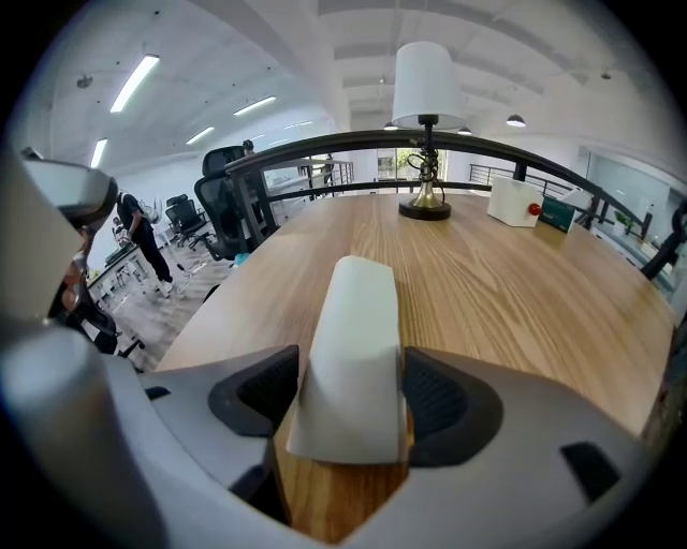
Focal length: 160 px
Judging by eye, the roll @ (356,344) is 0.096 meters from the camera.
The distance separating the roll @ (356,344) and the point at (373,187) is roughly 0.780 meters.
The photo places the point at (286,228) at a depth of 0.378 meters.
The distance from the camera to the point at (351,217) is 0.390 meters.
Along the camera's viewing axis, the point at (373,187) is 0.721 meters out.
Between the point at (284,151) and the point at (434,365), the one that comes first in depth is the point at (434,365).
